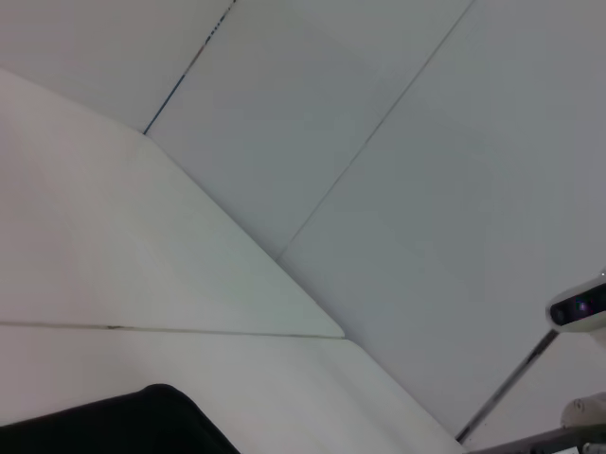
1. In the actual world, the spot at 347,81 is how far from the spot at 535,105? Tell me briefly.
The spot at 535,105 lies at a distance from the spot at 347,81 of about 290 mm.
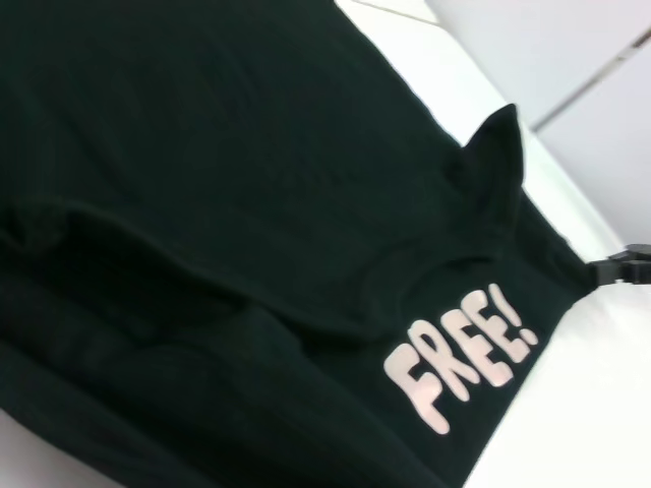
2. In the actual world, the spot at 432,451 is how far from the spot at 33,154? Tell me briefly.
The spot at 33,154 lies at a distance from the spot at 432,451 of about 227 mm.
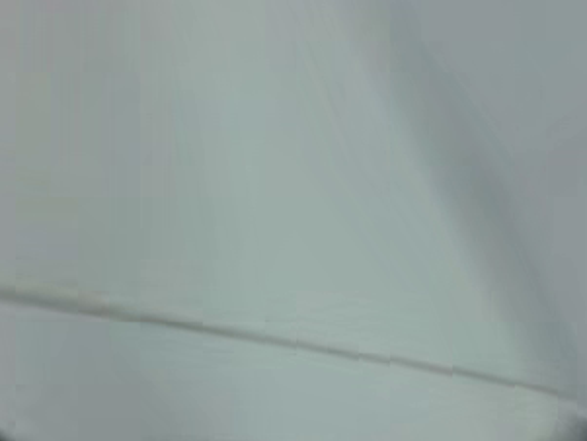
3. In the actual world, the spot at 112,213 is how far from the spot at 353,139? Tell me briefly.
The spot at 353,139 lies at a distance from the spot at 112,213 of about 361 mm.
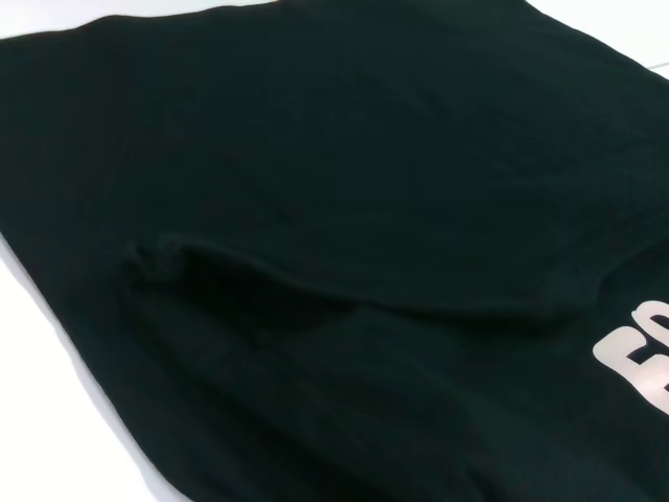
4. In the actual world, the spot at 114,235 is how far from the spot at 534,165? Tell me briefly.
The spot at 534,165 lies at a distance from the spot at 114,235 of about 256 mm.
